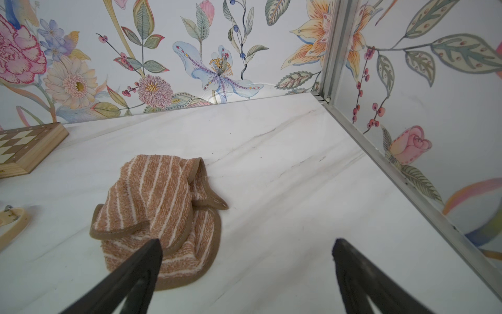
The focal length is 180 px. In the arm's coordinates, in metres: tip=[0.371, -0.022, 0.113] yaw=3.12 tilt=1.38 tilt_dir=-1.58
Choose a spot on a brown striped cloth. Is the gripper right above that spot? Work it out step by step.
Brown striped cloth: at (163, 203)
Spot straight below the gripper: (254, 306)
Gap right in the image ≈ -0.092 m
Gap up in the image ≈ 0.070 m
Image right, in the arm's axes = (cos(yaw), sin(yaw)) = (cos(3.12), sin(3.12)) = (-1.000, 0.022)
Image up, in the arm's axes = (-sin(yaw), cos(yaw)) = (-0.022, -1.000)
Move = gap right × image right + gap up × image up = -0.092 × (-1.000, 0.022) + 0.070 × (-0.022, -1.000) = (0.090, -0.072) m
Goal = tip + move = (0.371, -0.022) + (0.090, -0.072) = (0.461, -0.094) m
Length of the move = √(0.090² + (-0.072)²) = 0.115 m
Lined up (within 0.02 m)? 0.115 ≥ 0.02, so no
